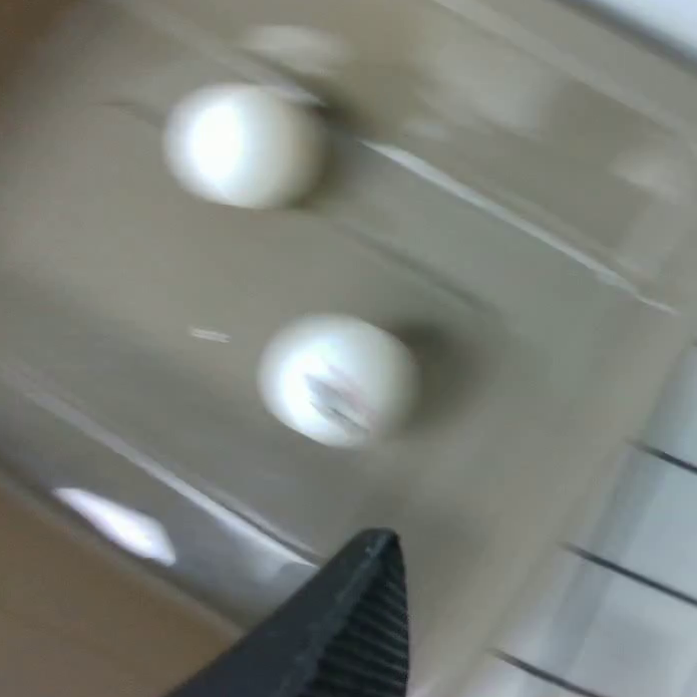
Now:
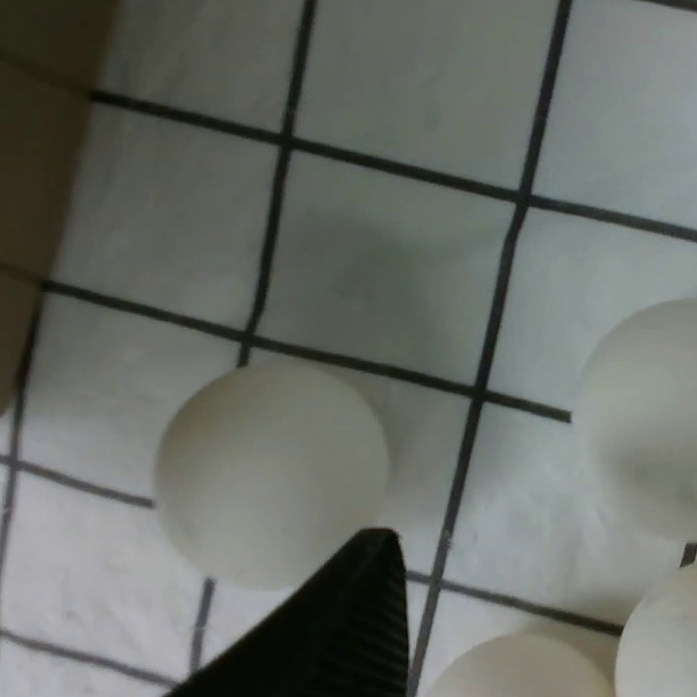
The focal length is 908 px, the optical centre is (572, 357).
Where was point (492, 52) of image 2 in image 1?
out of view
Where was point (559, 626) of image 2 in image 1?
out of view
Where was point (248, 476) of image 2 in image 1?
out of view
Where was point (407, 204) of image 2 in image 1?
[673, 611]
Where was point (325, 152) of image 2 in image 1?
[627, 571]
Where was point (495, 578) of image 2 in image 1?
out of view
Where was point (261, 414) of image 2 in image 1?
out of view
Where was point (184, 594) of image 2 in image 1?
out of view
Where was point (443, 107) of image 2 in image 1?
out of view
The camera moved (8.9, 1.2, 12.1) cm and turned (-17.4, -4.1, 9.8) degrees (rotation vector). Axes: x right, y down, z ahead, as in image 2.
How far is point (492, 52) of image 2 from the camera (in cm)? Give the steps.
Same point in image 1: out of view, so can't triangulate
Depth by eye: about 16.6 cm
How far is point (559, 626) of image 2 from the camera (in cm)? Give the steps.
Same point in image 1: out of view, so can't triangulate
Depth by eye: about 18.0 cm
